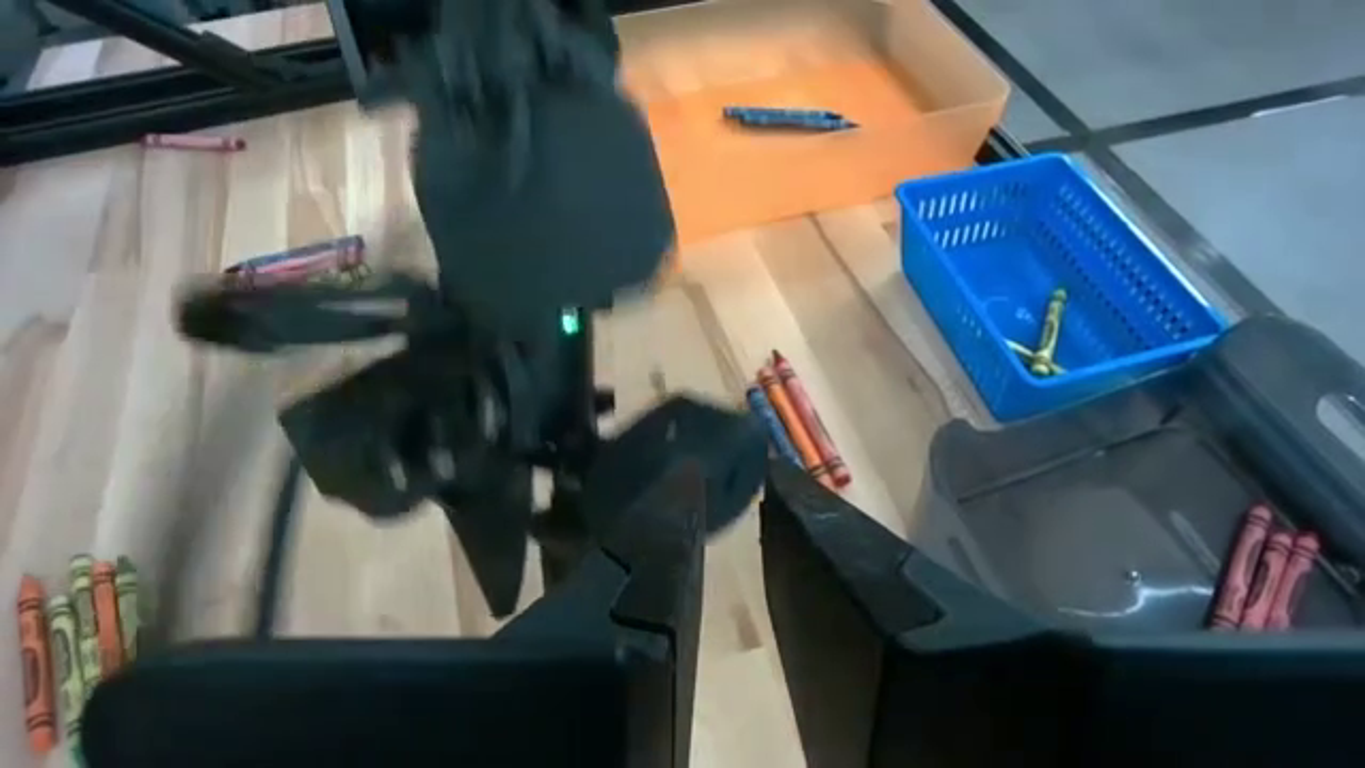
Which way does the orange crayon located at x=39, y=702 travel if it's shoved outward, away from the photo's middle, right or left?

left

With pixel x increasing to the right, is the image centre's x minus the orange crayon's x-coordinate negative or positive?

positive

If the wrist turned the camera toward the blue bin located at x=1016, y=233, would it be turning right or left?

right

